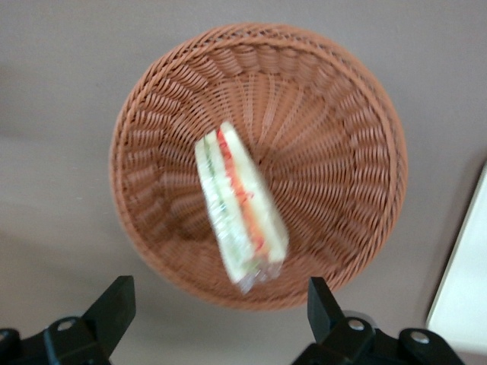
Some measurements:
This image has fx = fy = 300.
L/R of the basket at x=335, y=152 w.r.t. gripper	Right.
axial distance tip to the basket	169 millimeters.
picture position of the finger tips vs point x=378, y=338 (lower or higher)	Higher.
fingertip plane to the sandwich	98 millimeters.
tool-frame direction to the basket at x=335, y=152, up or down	Up.
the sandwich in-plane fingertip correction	7 millimeters right, 19 millimeters up.
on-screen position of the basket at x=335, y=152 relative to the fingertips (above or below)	Above.
